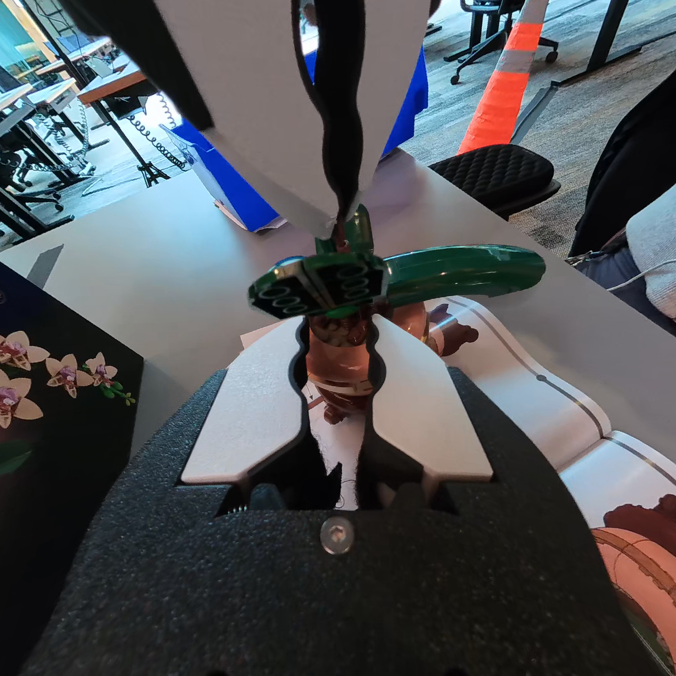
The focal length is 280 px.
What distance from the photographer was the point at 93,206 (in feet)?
8.565

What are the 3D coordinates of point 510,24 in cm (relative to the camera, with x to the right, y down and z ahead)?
(125.6, -228.0, 206.2)

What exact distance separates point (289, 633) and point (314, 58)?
0.436 metres

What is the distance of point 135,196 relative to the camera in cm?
55.2

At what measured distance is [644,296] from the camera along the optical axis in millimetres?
233

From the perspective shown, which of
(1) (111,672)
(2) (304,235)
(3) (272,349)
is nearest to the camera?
(1) (111,672)

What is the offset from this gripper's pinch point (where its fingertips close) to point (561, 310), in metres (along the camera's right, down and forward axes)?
(0.160, -0.011, 0.060)

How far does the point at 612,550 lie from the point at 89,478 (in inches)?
11.42

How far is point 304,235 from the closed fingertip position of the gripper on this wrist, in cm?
22.8

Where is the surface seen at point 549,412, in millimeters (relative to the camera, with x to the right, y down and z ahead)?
(125, 44, 167)

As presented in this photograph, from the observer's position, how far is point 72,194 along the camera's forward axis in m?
2.928

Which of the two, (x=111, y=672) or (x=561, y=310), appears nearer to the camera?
(x=111, y=672)

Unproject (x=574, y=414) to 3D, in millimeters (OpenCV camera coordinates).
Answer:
(134, 43, 160)

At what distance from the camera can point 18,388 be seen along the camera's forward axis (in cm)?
16.6

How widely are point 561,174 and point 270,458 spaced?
6.090 ft

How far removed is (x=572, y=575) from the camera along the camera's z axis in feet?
0.156

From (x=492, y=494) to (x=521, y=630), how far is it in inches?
0.87

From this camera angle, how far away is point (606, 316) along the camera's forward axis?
193 millimetres

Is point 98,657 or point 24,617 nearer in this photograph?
point 98,657

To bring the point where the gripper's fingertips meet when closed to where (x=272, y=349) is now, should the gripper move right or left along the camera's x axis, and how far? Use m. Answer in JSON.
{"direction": "left", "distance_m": 0.024}

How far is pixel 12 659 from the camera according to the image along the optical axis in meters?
0.124

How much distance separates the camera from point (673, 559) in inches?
4.74

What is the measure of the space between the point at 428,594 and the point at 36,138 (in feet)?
15.239

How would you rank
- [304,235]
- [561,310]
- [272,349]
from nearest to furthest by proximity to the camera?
[272,349] < [561,310] < [304,235]

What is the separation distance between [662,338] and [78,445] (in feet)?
1.247

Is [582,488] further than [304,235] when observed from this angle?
No

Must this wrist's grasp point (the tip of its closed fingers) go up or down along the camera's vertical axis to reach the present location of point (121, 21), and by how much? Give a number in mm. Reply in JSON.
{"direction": "up", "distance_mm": 36}
